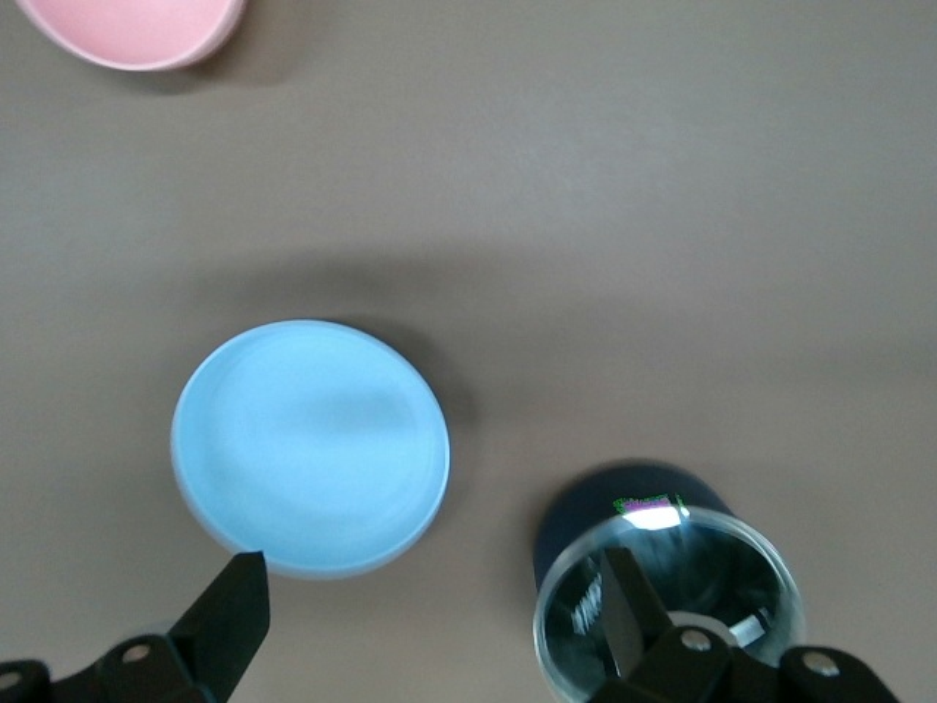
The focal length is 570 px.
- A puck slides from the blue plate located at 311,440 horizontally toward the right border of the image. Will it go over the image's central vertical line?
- Yes.
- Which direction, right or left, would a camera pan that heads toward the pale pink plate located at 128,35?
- Left.
